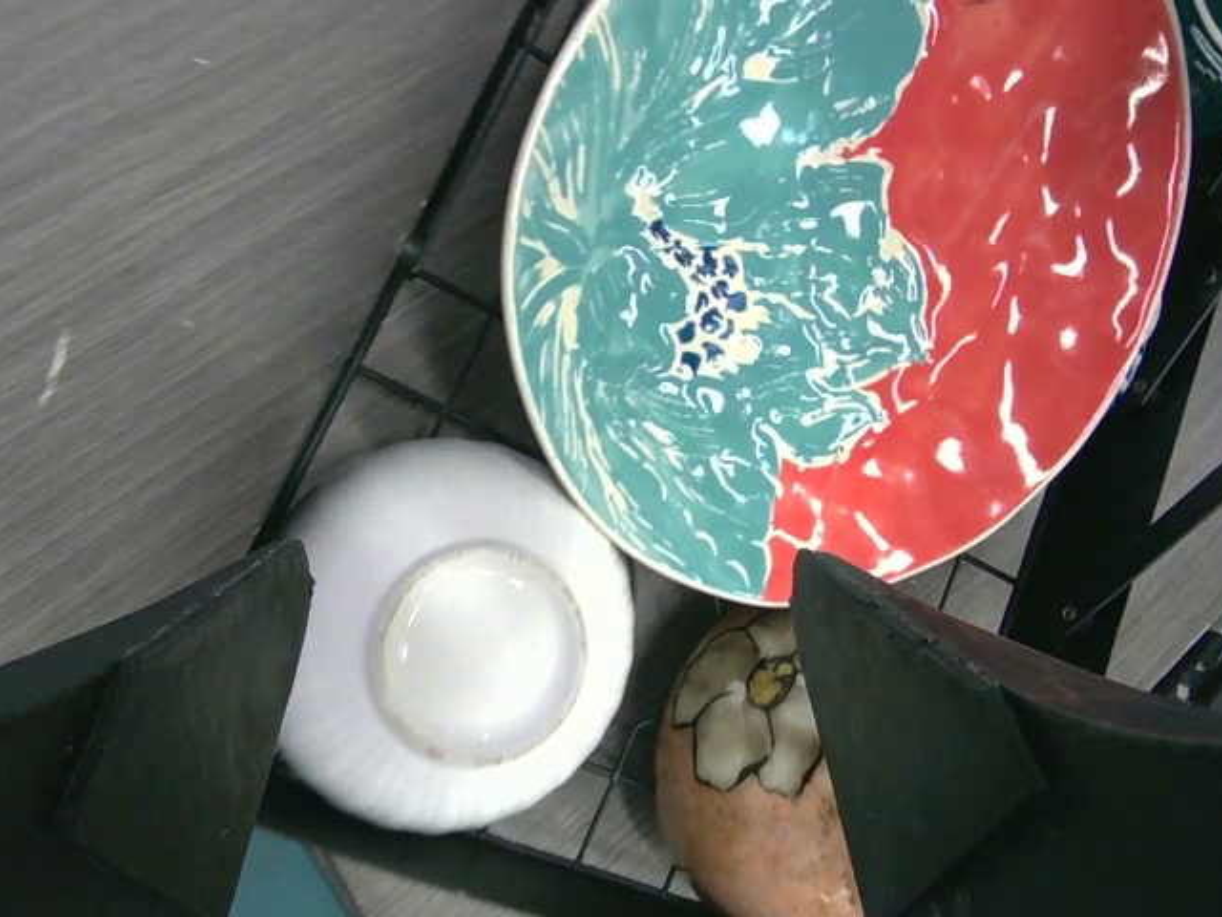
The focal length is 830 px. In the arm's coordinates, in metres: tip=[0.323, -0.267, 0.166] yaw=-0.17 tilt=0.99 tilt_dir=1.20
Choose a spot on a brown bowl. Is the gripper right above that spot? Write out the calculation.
Brown bowl: at (749, 820)
Spot straight below the gripper: (479, 554)
Gap right in the picture ≈ 0.087 m
Gap up in the picture ≈ -0.080 m
Picture right, in the arm's axes = (cos(yaw), sin(yaw)) = (cos(-0.17), sin(-0.17)) = (0.986, -0.169)
Picture up, in the arm's axes = (-sin(yaw), cos(yaw)) = (0.169, 0.986)
Move = gap right × picture right + gap up × picture up = 0.087 × (0.986, -0.169) + (-0.080) × (0.169, 0.986) = (0.072, -0.094) m
Goal = tip + move = (0.323, -0.267) + (0.072, -0.094) = (0.395, -0.361) m
Distance to move = √(0.072² + (-0.094)²) = 0.118 m
Lined up (within 0.02 m)? 0.118 ≥ 0.02, so no
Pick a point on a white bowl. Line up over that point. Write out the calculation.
White bowl: at (468, 644)
Spot straight below the gripper: (479, 554)
Gap right in the picture ≈ -0.002 m
Gap up in the picture ≈ -0.022 m
Picture right, in the arm's axes = (cos(yaw), sin(yaw)) = (cos(-0.17), sin(-0.17)) = (0.986, -0.169)
Picture up, in the arm's axes = (-sin(yaw), cos(yaw)) = (0.169, 0.986)
Move = gap right × picture right + gap up × picture up = -0.002 × (0.986, -0.169) + (-0.022) × (0.169, 0.986) = (-0.006, -0.021) m
Goal = tip + move = (0.323, -0.267) + (-0.006, -0.021) = (0.317, -0.288) m
Distance to move = √((-0.006)² + (-0.021)²) = 0.022 m
Already lined up (within 0.02 m)? 0.022 ≥ 0.02, so no
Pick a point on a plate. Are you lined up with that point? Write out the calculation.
Plate: at (844, 205)
Spot straight below the gripper: (479, 554)
Gap right in the picture ≈ 0.112 m
Gap up in the picture ≈ 0.103 m
Picture right, in the arm's axes = (cos(yaw), sin(yaw)) = (cos(-0.17), sin(-0.17)) = (0.986, -0.169)
Picture up, in the arm's axes = (-sin(yaw), cos(yaw)) = (0.169, 0.986)
Move = gap right × picture right + gap up × picture up = 0.112 × (0.986, -0.169) + 0.103 × (0.169, 0.986) = (0.128, 0.083) m
Goal = tip + move = (0.323, -0.267) + (0.128, 0.083) = (0.451, -0.184) m
Distance to move = √(0.128² + 0.083²) = 0.153 m
Lined up (within 0.02 m)? 0.153 ≥ 0.02, so no
